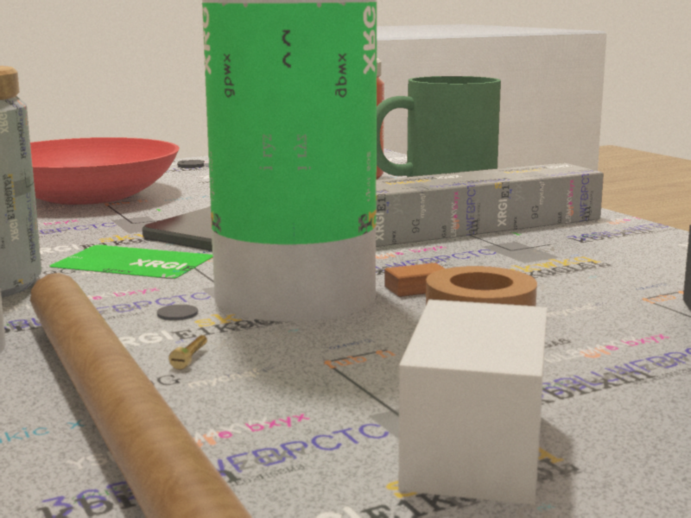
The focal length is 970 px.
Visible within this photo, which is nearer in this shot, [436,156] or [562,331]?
[562,331]

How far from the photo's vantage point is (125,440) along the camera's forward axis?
0.313 metres

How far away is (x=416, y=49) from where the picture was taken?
5.522 ft

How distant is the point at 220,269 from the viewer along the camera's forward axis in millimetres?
501

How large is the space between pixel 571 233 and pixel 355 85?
0.251 metres

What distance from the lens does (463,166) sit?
29.60 inches

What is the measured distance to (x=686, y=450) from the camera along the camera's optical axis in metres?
0.349

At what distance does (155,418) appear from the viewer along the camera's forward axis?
0.318 m

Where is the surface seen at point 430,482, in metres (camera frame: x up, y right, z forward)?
(-0.073, 0.028, 0.319)

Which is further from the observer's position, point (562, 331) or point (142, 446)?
point (562, 331)

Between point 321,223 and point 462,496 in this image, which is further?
point 321,223

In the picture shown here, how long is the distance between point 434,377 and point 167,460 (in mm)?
87

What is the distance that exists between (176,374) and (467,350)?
0.498ft

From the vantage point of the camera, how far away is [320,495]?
319 millimetres

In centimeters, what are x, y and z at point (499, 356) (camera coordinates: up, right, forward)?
(-3.2, 5.0, 31.7)

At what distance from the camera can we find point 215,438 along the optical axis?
14.19 inches

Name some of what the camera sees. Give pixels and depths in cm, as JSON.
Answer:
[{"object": "bolt", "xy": [185, 355], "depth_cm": 42.2}, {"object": "key", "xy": [192, 163], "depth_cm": 91.3}, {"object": "mug", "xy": [446, 125], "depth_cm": 74.4}, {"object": "block", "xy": [408, 278], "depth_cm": 52.3}]

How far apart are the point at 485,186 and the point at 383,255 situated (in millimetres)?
94
